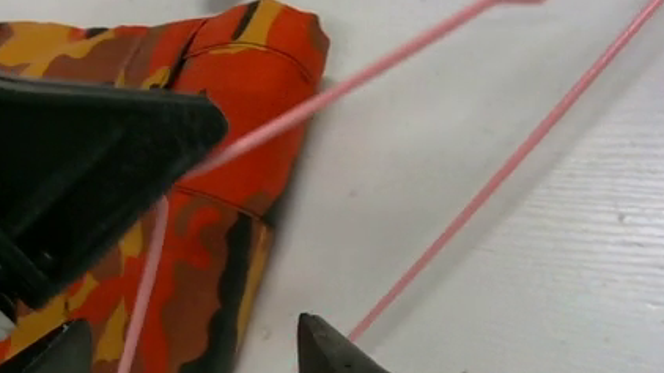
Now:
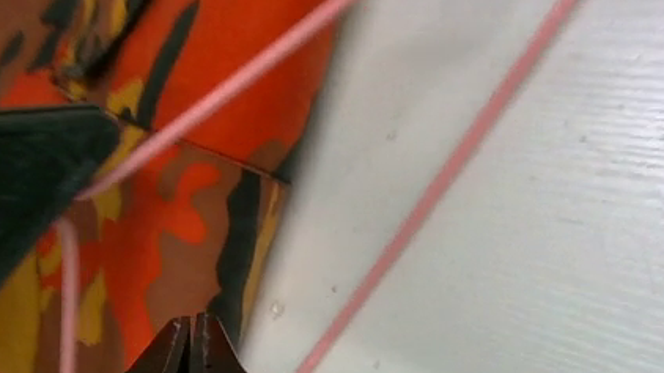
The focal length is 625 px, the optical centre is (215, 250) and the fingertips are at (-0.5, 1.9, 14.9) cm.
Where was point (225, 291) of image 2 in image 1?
[224, 308]
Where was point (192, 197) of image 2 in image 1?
[200, 232]
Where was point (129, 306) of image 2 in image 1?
[147, 322]
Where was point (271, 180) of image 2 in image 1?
[260, 222]
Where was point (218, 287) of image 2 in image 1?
[218, 304]
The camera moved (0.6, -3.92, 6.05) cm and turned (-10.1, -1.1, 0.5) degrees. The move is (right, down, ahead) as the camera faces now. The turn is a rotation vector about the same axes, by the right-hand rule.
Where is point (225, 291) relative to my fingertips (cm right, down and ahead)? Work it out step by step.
In image 1: (224, 308)
Lens distortion: small
Corrected for the turn = (224, 308) rotated by (10.1, 1.1, -0.5) degrees = (236, 197)
Parallax in y = 197 - 291 = -94 px
Pixels from centre = 197 - 250 = -53 px
Depth = (focal length * move down - pixels from centre * move ahead) / parallax = (625 * (-3.92) - (-53) * 6.05) / (-94) = (-2450 - (-320.65)) / (-94) = -2129.35 / (-94) = 22.7 cm
Right of the camera = (x - centre x) * depth / focal length = (225 - 215) * 22.7 / 625 = 0.4 cm
Down from the camera = (y - centre y) * depth / focal length = (291 - 250) * 22.7 / 625 = 1.5 cm
Offset = (right, down, depth) - fingertips = (0.4, 1.5, 22.7) - (-0.5, 1.9, 14.9) = (0.9, -0.4, 7.8) cm
Between the fingers? no
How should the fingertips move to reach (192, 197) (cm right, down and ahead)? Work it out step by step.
In image 1: (200, 232)
Lens distortion: small
Corrected for the turn = (200, 232) rotated by (10.1, 1.1, -0.5) degrees = (211, 120)
Parallax in y = 120 - 197 = -77 px
Pixels from centre = 120 - 250 = -130 px
Depth = (focal length * move down - pixels from centre * move ahead) / parallax = (625 * (-3.92) - (-130) * 6.05) / (-77) = (-2450 - (-786.5)) / (-77) = -1663.5 / (-77) = 21.6 cm
Right of the camera = (x - centre x) * depth / focal length = (192 - 215) * 21.6 / 625 = -0.8 cm
Down from the camera = (y - centre y) * depth / focal length = (197 - 250) * 21.6 / 625 = -1.8 cm
Offset = (right, down, depth) - fingertips = (-0.8, -1.8, 21.6) - (-0.5, 1.9, 14.9) = (-0.3, -3.7, 6.7) cm
Between the fingers? no
